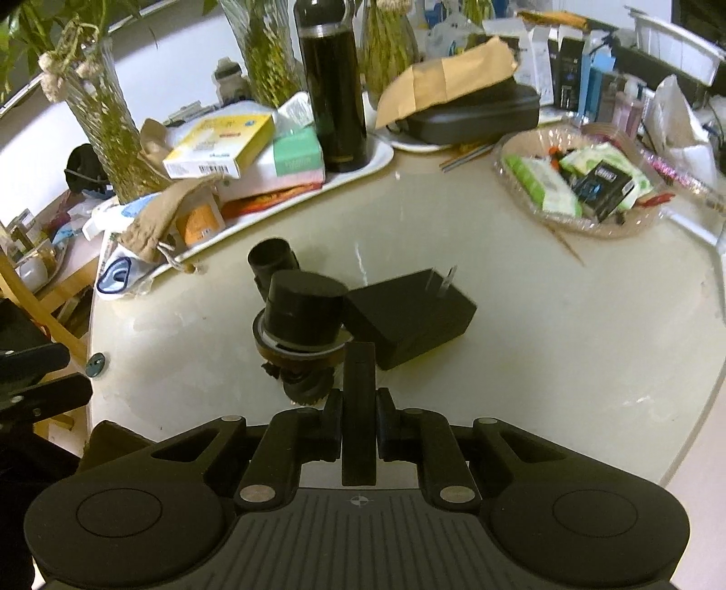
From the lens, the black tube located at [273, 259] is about 0.281 m away.
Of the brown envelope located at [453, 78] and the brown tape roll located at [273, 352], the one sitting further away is the brown envelope.
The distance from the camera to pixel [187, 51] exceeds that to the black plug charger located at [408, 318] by 0.415 m.
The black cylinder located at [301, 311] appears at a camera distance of 0.224 m.
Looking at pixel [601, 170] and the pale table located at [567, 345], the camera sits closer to the pale table located at [567, 345].
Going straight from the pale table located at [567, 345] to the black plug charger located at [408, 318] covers 0.142 m.
